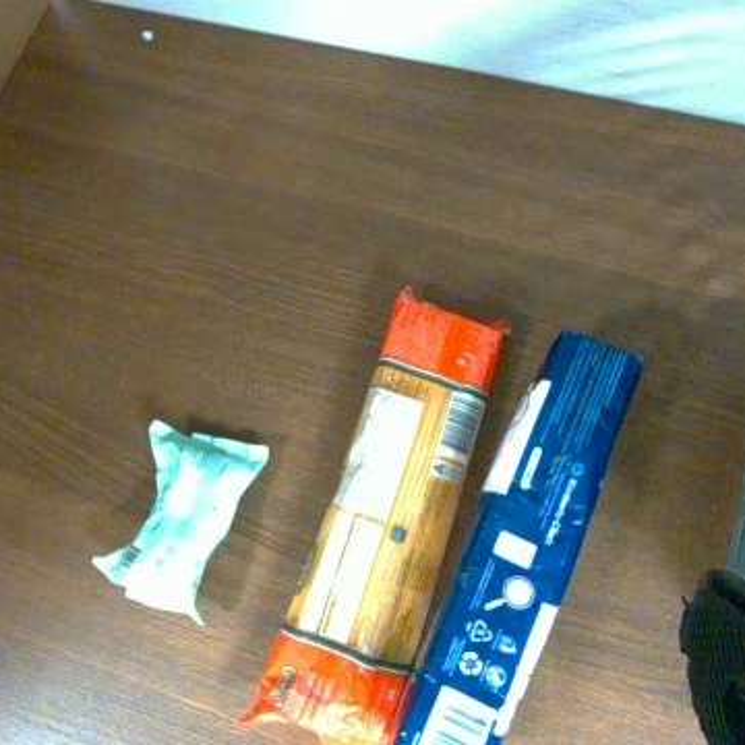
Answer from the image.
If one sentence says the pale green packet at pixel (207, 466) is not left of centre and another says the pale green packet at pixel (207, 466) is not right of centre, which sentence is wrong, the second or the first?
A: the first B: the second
A
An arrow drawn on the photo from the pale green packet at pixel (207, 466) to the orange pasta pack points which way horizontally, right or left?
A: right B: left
A
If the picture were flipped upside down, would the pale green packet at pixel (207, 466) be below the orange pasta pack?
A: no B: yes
B
